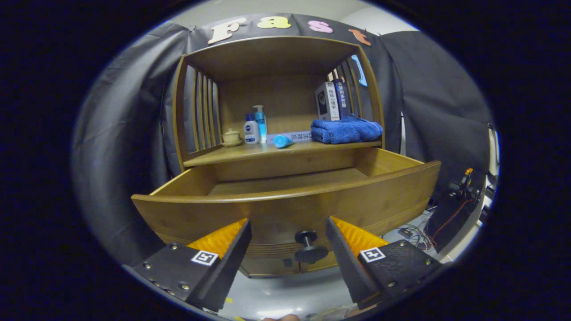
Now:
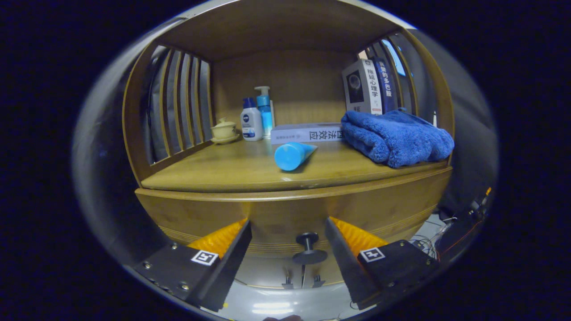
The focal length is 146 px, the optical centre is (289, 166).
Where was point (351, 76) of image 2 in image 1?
[320, 95]
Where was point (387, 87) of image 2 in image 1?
[343, 101]
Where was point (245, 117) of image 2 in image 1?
[247, 127]
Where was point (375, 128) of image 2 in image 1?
[323, 126]
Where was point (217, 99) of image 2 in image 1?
[223, 114]
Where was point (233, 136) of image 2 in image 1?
[238, 141]
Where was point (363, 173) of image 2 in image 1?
[315, 146]
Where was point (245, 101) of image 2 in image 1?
[247, 116]
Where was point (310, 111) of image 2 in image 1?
[292, 122]
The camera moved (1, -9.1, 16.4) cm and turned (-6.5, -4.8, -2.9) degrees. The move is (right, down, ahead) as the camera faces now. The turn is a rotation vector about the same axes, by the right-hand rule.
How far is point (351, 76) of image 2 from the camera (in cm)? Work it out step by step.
Match in image 1: (320, 95)
Lens distortion: too large to triangulate
Estimated depth: about 31.2 cm
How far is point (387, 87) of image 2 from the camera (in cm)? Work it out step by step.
Match in image 1: (343, 101)
Lens distortion: too large to triangulate
Estimated depth: about 23.7 cm
